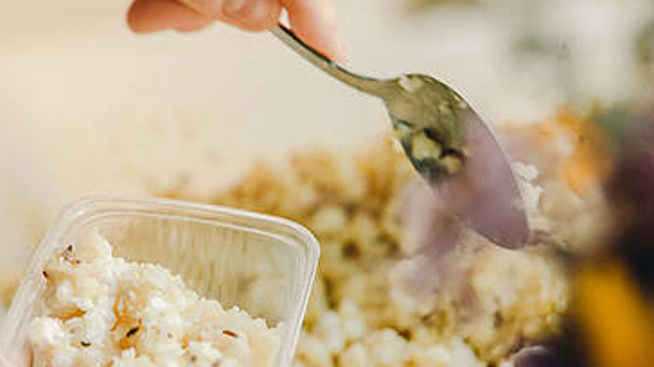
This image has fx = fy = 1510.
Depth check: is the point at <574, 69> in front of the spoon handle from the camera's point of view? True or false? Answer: true
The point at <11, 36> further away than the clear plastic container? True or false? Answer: true
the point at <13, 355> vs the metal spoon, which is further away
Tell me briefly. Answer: Farther: the metal spoon
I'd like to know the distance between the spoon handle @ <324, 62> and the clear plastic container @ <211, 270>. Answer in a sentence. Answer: That's roughly 71 mm.
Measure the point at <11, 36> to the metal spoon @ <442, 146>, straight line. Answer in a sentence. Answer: It's about 180 mm.
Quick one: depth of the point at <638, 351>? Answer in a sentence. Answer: It's roughly 229 mm from the lens.
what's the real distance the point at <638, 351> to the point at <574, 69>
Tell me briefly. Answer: Somewhere around 54 mm.
